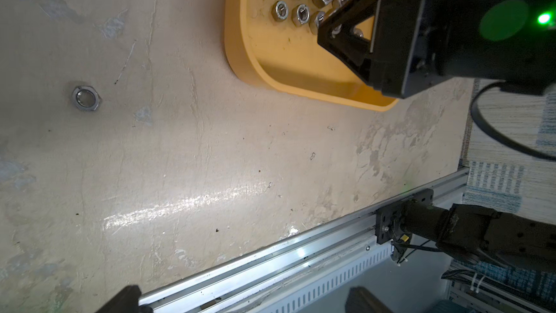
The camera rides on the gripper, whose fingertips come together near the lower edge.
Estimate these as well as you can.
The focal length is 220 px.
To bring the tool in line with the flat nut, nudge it left.
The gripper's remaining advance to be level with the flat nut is 12.6 centimeters.
